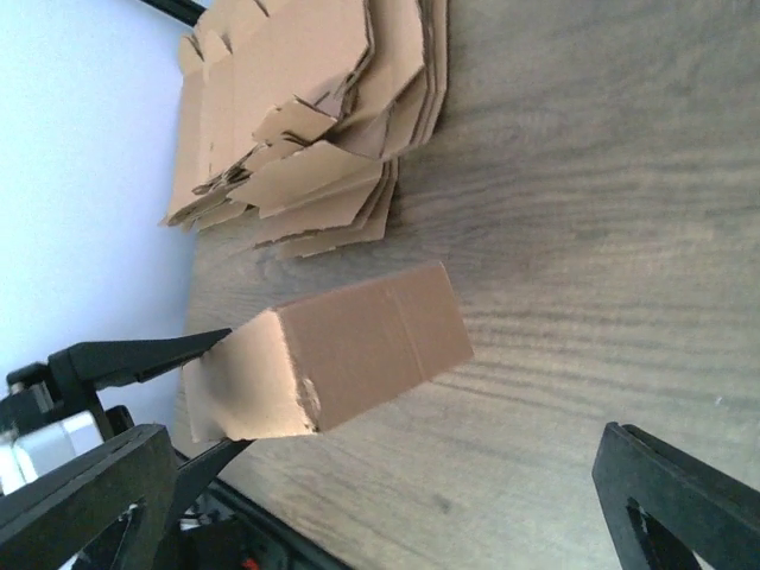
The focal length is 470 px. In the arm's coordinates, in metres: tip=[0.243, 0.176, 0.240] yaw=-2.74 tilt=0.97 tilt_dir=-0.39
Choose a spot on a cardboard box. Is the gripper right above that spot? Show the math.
Cardboard box: pixel (321, 359)
Spot straight below the gripper: (683, 404)
Gap right in the image ~ -0.077 m
Gap up in the image ~ 0.022 m
Image right, in the arm's axes = (cos(yaw), sin(yaw)) = (cos(-2.74), sin(-2.74)) = (-0.920, -0.391)
Image up, in the arm's axes = (-sin(yaw), cos(yaw)) = (0.391, -0.920)
Move = gap right * image right + gap up * image up = -0.077 * (-0.920, -0.391) + 0.022 * (0.391, -0.920) = (0.079, 0.010) m
New position = tip + move = (0.243, 0.176) + (0.079, 0.010) = (0.322, 0.186) m
Length of the move = sqrt(0.079**2 + 0.010**2) = 0.080 m
Lined up (within 0.02 m)? 0.080 >= 0.02, so no
